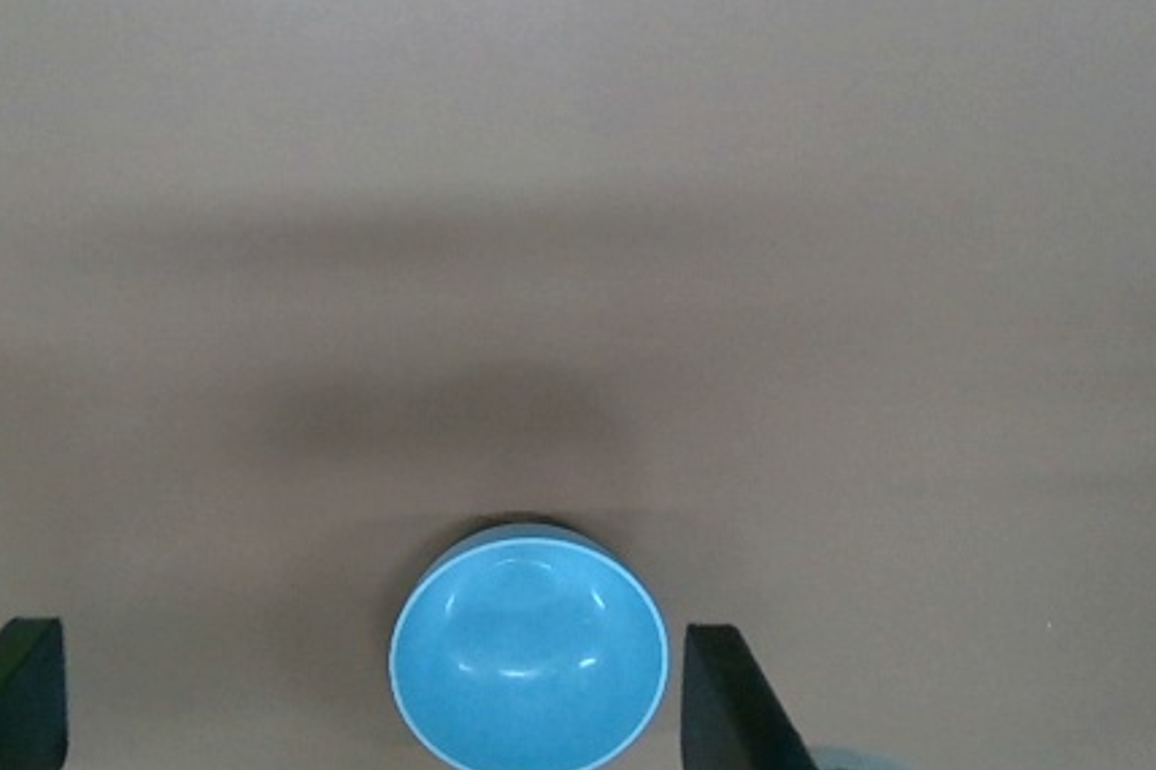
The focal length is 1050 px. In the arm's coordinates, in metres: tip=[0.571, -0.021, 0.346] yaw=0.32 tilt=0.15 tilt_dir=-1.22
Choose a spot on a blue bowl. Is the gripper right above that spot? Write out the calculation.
Blue bowl: pixel (530, 655)
Going straight down, the gripper lands at: (421, 205)
Offset right in the picture ≈ 0.052 m
Offset up in the picture ≈ -0.238 m
Picture right, in the arm's axes = (cos(yaw), sin(yaw)) = (cos(0.32), sin(0.32)) = (0.949, 0.315)
Picture up, in the arm's axes = (-sin(yaw), cos(yaw)) = (-0.315, 0.949)
Move = offset right × picture right + offset up × picture up = 0.052 × (0.949, 0.315) + (-0.238) × (-0.315, 0.949) = (0.124, -0.209) m
New position = tip + move = (0.571, -0.021) + (0.124, -0.209) = (0.695, -0.230) m
Length of the move = √(0.124² + (-0.209)²) = 0.243 m
Lined up (within 0.02 m)? 0.243 ≥ 0.02, so no
